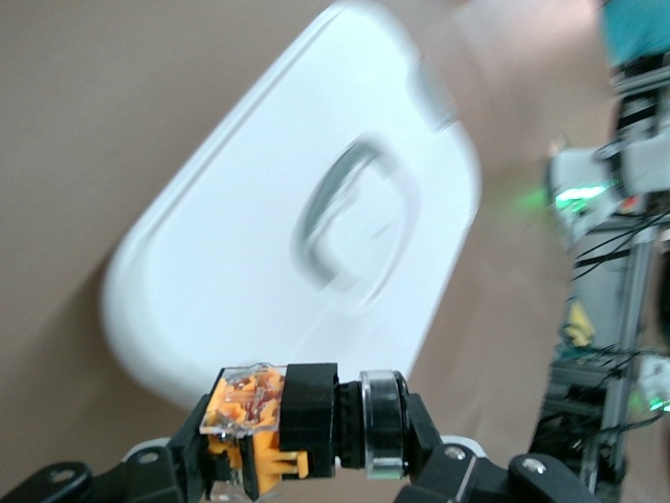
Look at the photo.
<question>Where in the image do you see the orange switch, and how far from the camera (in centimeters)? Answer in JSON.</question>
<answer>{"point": [282, 419], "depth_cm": 12}</answer>
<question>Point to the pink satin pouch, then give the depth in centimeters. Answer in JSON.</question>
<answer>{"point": null, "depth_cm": null}</answer>
